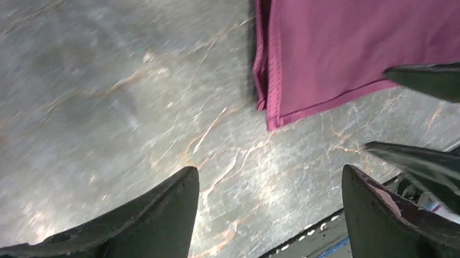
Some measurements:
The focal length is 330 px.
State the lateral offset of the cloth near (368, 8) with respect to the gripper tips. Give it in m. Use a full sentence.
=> For the fingers to line up with the cloth near (368, 8), the hand should shift 0.067 metres to the right.
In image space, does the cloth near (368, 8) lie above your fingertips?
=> Yes.
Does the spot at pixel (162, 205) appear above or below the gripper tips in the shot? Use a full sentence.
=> In the shot, the spot at pixel (162, 205) is below the gripper tips.
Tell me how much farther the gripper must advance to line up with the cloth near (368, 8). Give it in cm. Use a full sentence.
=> The along-axis distance from the fingertips to the cloth near (368, 8) works out to 12.5 centimetres.
